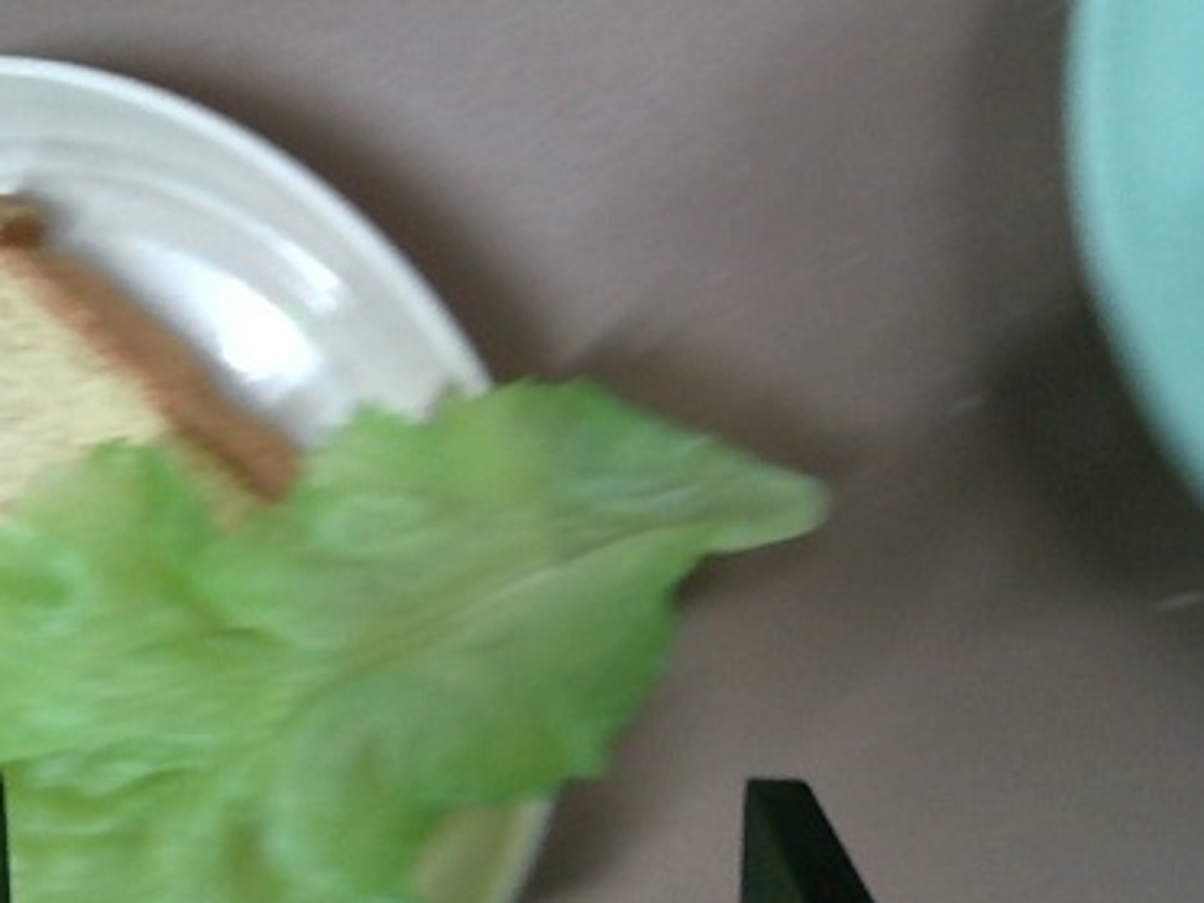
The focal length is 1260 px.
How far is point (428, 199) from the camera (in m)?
0.221
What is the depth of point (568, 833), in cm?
23.6
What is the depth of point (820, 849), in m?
0.128
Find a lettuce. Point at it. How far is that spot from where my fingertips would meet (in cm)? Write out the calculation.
Where the fingertips would meet: at (388, 807), depth ≈ 16.4 cm
Lettuce: at (237, 720), depth ≈ 20.2 cm
Forward = object depth - fingertip depth = 20.2 - 16.4 = 3.8 cm
Right of the fingertips ≈ -2.7 cm
Down from the fingertips ≈ 0.0 cm
Total distance = √(forward² + right² + down²) = √(3.8² + (-2.7)² + 0.0²) = 4.7 cm
